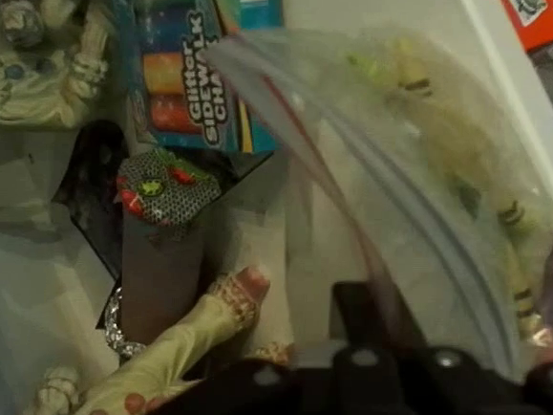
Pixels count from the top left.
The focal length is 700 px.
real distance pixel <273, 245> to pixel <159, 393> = 9.3 centimetres.
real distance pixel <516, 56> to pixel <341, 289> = 13.2 centimetres.
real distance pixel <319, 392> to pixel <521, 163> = 15.2 centimetres.
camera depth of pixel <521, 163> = 24.7 centimetres.
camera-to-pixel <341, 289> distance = 16.2 centimetres.
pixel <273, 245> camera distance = 35.6 centimetres.
